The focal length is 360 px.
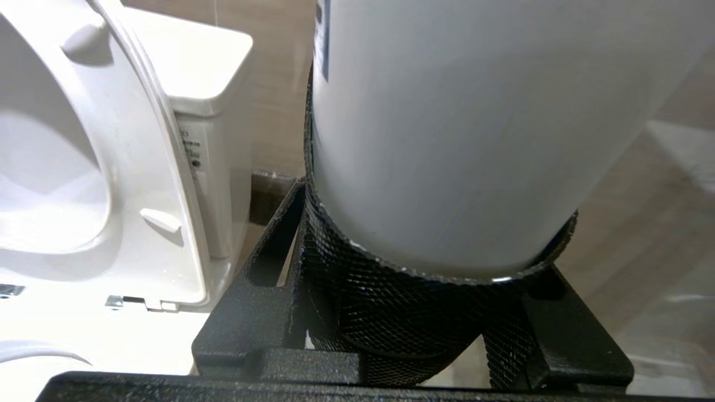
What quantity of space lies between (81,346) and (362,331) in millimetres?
571

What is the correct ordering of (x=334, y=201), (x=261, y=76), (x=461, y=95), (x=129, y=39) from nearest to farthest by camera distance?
(x=461, y=95)
(x=334, y=201)
(x=129, y=39)
(x=261, y=76)

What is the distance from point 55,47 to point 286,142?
42.8 cm

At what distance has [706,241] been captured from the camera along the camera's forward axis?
0.777 metres

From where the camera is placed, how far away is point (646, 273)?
0.854 m

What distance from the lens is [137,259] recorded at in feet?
1.523

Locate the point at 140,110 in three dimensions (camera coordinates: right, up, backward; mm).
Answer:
(-205, 87, -341)

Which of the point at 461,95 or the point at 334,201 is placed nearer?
the point at 461,95

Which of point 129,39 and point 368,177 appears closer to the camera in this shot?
point 368,177

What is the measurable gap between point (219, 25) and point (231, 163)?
0.256 m

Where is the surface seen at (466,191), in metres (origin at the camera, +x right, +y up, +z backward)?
(0.017, 0.001, -0.054)

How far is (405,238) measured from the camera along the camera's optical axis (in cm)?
6.2

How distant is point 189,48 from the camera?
41.3 cm

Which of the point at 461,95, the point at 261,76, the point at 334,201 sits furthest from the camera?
the point at 261,76

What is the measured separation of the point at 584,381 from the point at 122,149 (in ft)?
1.360

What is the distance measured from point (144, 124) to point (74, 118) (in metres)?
0.077

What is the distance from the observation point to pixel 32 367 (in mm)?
514

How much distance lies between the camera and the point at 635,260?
836 mm

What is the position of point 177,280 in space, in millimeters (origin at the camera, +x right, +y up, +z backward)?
(-244, -109, -492)

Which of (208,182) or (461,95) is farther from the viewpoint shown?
(208,182)

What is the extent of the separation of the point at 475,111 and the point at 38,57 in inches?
16.31

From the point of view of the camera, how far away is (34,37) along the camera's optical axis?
293 mm

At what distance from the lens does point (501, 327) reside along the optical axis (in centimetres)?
8.4
